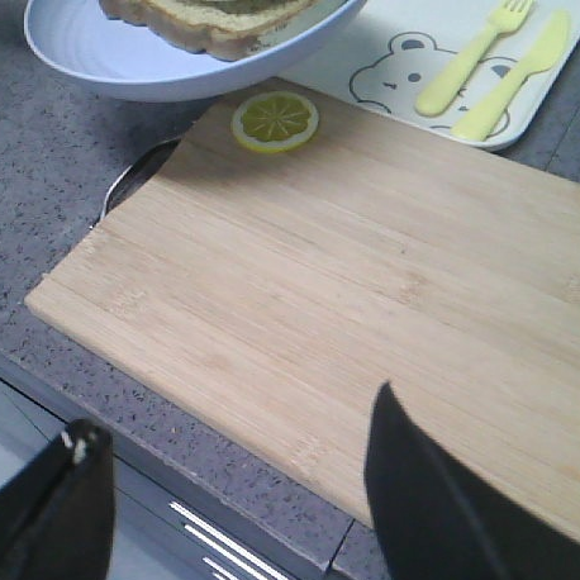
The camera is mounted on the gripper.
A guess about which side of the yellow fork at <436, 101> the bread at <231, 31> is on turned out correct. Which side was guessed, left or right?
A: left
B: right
A
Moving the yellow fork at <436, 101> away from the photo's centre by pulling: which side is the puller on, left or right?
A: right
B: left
A
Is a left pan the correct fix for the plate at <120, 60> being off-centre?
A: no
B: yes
B
